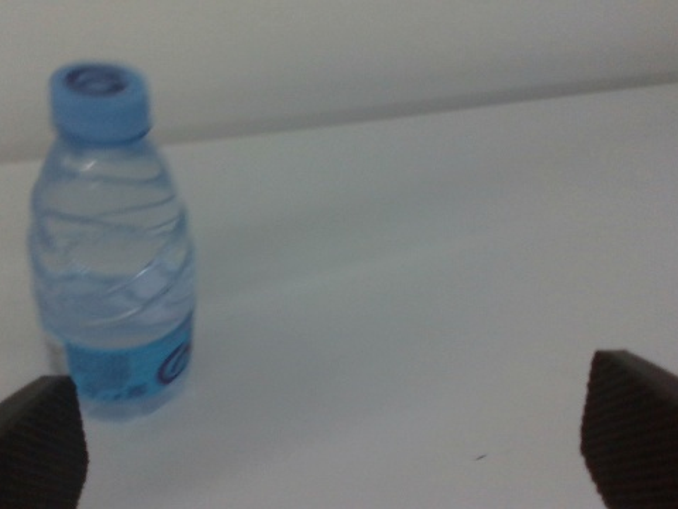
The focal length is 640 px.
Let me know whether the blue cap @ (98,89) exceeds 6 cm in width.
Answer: no
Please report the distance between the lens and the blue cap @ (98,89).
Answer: About 20.7 cm from the camera.
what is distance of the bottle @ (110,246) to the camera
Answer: The bottle @ (110,246) sits about 23.7 cm away.
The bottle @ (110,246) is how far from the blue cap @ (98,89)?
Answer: About 5.8 cm, straight-line.
